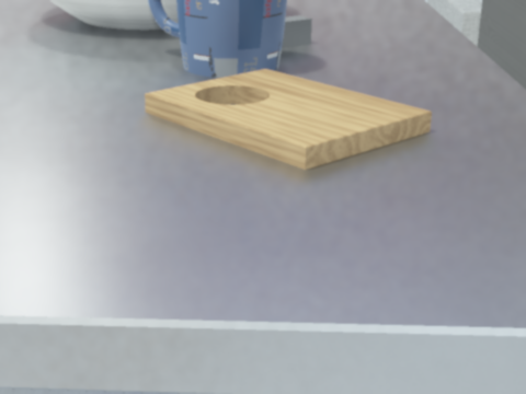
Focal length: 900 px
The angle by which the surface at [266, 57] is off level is 83°.
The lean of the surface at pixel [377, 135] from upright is 0°.
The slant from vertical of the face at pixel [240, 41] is 5°.
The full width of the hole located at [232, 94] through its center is 45 mm.
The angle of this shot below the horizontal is 21°.
